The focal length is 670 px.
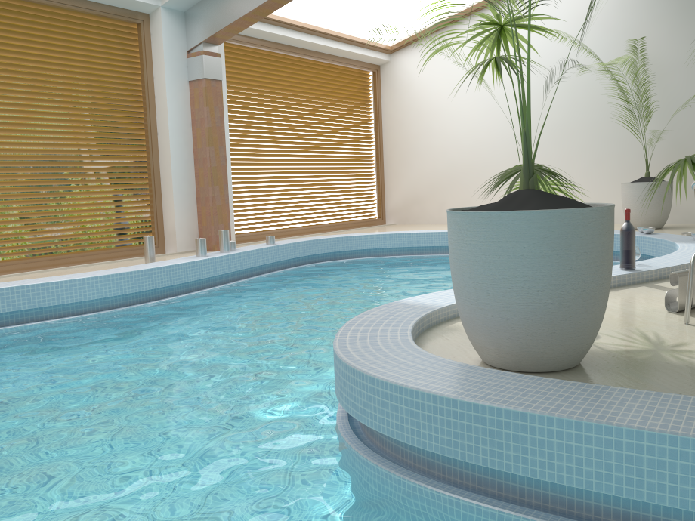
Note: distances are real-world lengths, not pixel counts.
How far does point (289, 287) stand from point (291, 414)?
3977 millimetres

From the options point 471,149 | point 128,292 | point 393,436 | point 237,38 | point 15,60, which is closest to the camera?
point 393,436

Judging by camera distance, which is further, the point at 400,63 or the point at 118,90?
the point at 400,63

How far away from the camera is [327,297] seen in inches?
246

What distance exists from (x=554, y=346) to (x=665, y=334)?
967mm

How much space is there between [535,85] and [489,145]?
1.22 meters

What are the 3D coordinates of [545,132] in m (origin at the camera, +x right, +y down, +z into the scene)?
(3.23, -2.09, 10.97)

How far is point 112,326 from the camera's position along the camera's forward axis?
17.3 feet

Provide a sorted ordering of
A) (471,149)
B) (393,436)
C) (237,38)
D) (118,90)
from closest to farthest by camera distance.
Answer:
(393,436) → (118,90) → (237,38) → (471,149)

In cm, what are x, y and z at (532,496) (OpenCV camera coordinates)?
(58, 74, 212)

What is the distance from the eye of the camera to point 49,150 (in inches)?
296

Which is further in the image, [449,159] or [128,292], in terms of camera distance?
[449,159]

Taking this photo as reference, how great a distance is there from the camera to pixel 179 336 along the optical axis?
4.80 meters

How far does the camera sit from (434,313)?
142 inches

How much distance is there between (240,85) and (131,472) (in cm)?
831

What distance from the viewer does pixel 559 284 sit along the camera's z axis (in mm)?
2473

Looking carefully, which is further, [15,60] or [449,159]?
[449,159]

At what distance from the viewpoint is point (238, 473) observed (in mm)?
2434

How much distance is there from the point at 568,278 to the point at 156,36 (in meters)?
7.18

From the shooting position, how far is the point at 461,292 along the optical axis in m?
2.70

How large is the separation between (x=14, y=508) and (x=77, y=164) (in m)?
6.31

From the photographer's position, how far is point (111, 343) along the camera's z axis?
4.64 metres

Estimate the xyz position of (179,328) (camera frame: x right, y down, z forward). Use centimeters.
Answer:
(-127, 52, 507)
